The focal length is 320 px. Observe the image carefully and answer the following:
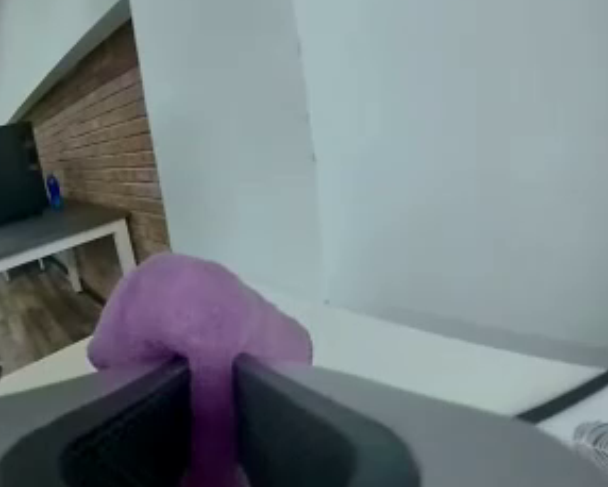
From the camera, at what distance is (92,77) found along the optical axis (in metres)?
1.03

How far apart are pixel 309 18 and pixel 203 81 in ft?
0.68

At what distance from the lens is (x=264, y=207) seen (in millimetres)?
494

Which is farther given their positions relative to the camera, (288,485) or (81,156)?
(81,156)

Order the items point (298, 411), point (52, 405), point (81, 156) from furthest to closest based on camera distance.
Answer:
point (81, 156) > point (298, 411) > point (52, 405)

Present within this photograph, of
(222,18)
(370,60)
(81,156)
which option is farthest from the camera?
(81,156)

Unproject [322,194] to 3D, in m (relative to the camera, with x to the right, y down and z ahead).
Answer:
(0.025, -0.064, 0.433)

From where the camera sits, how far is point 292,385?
9.0cm

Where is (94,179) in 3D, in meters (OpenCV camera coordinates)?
(-1.018, -0.301, 1.332)

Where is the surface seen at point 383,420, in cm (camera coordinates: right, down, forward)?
(1.9, 4.0, 7.2)

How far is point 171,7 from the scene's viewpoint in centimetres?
44.5

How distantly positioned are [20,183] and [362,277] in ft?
5.38

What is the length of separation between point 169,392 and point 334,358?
31.4cm

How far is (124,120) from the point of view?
995 millimetres

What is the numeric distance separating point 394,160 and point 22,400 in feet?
1.86

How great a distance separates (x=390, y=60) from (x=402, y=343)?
417 millimetres

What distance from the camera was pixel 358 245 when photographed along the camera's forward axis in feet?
1.84

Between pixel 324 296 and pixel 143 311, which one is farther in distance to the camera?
pixel 324 296

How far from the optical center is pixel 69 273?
204.4 cm

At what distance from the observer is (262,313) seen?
4.71 inches

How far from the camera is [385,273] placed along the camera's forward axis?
63.0 cm

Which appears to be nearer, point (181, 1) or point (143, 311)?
point (143, 311)

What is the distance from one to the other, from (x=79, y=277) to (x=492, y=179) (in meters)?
2.53
